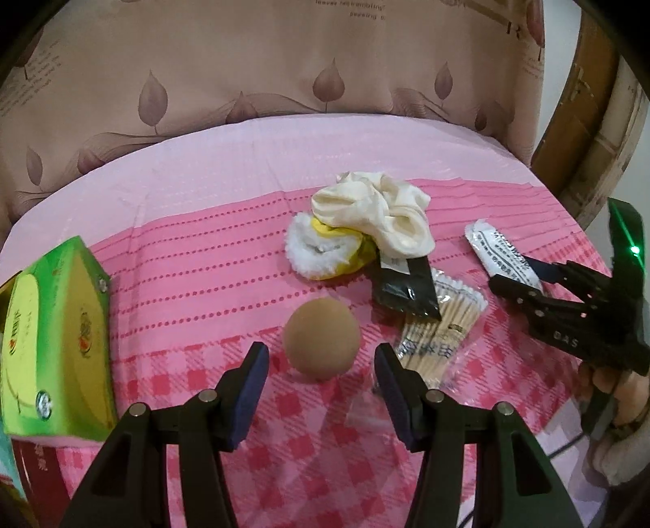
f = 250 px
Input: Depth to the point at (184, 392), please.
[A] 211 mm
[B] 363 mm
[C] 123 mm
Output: C
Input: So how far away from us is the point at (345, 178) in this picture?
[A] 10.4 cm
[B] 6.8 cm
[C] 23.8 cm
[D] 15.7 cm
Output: D
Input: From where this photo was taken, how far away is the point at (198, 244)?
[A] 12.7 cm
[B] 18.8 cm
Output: B
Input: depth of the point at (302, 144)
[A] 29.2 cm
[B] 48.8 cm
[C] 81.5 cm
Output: A
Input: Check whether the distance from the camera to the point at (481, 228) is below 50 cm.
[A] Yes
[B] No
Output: A
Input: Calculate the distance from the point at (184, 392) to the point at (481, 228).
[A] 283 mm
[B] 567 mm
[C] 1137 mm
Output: A
